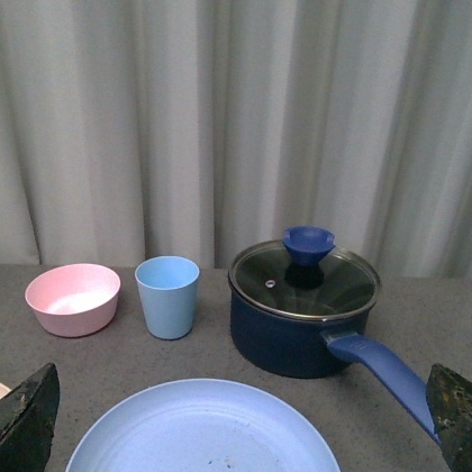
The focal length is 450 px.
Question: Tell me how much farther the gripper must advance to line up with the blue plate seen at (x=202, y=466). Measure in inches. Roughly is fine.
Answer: 7 in

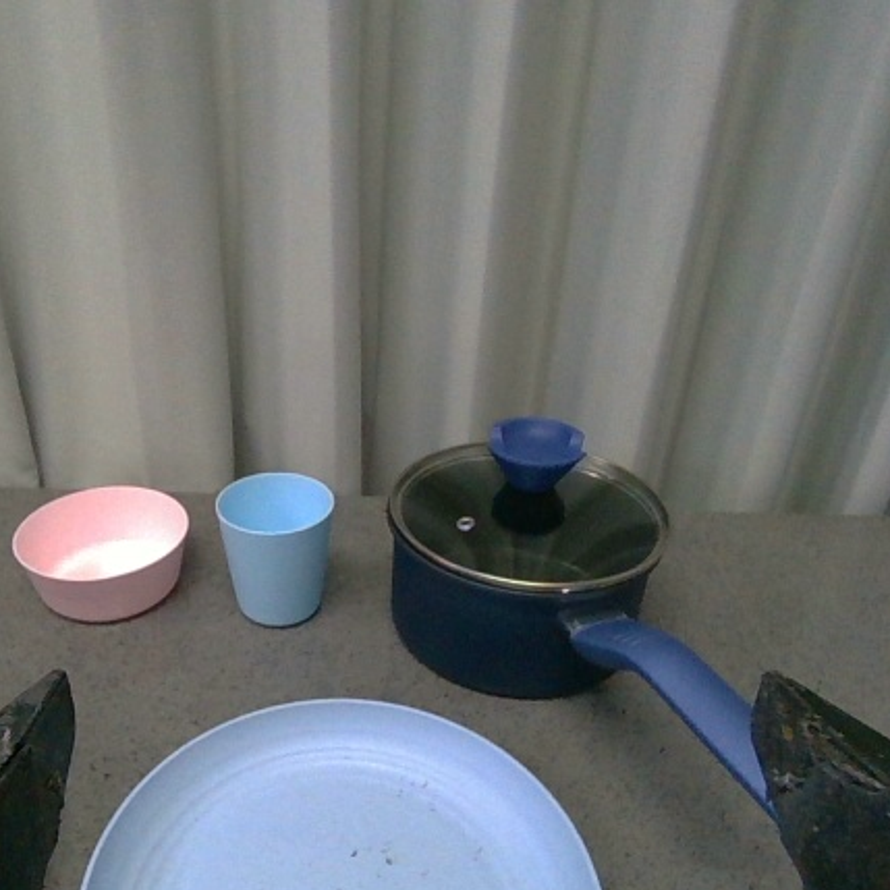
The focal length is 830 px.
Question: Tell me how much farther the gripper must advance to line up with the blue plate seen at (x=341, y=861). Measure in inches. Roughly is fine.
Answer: 7 in

